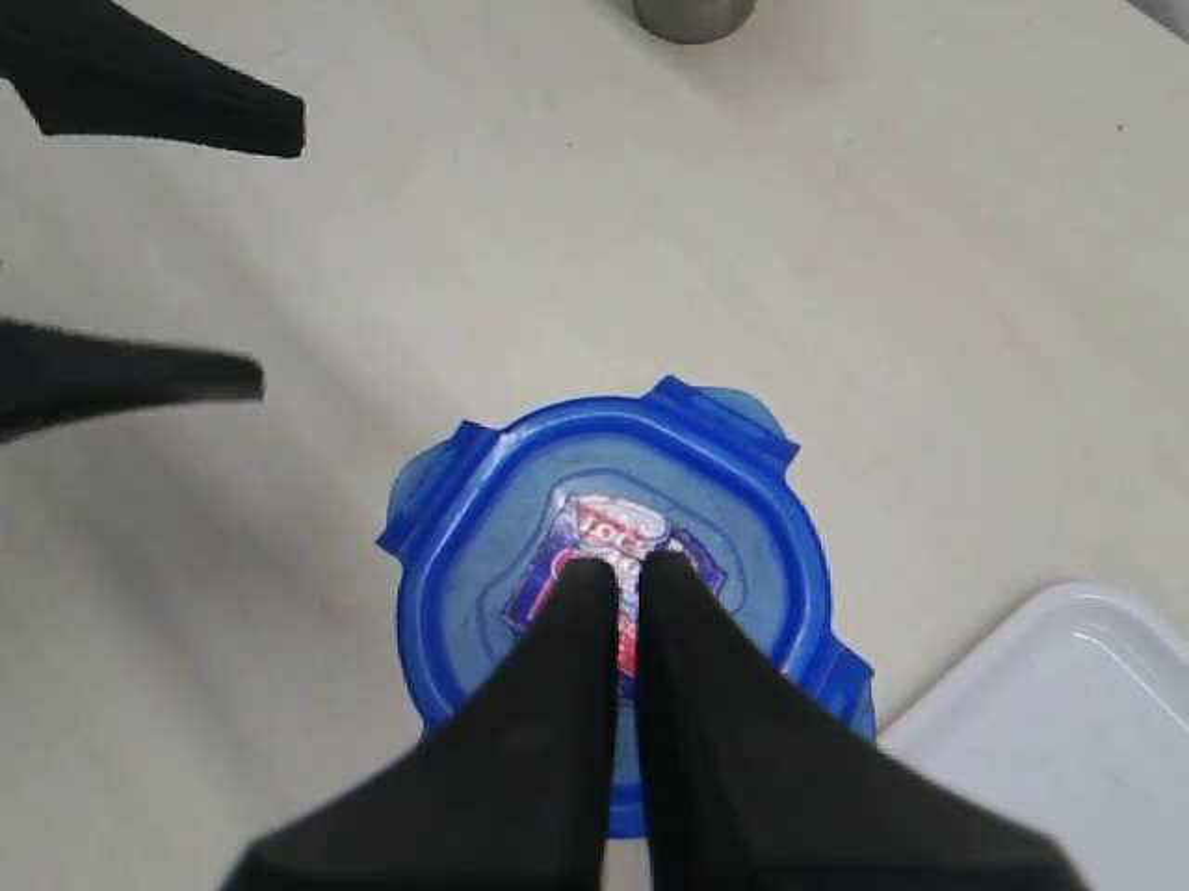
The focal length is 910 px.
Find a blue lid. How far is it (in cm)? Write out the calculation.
Location: (614, 477)
Edge pixels: (385, 548), (823, 557)
Size in the image = sqrt((823 - 385)^2 + (557 - 548)^2) = 438 px
Real size: about 9.2 cm
Depth = focal length * real size / size in the image = 910 * 9.2 / 438 = 19.1 cm
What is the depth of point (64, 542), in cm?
38.8
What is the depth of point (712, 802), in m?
0.062
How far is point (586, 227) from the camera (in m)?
0.426
